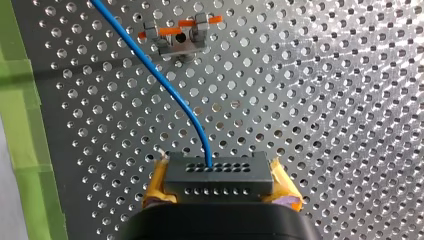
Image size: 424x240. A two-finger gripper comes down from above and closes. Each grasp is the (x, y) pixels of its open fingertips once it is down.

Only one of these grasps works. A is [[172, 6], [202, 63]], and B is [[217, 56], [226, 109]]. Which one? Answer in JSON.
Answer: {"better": "A", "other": "misses"}

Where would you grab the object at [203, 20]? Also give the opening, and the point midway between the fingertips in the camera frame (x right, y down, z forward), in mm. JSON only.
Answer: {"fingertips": [[172, 4], [185, 61]], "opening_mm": 31, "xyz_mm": [-19, -53, 167]}

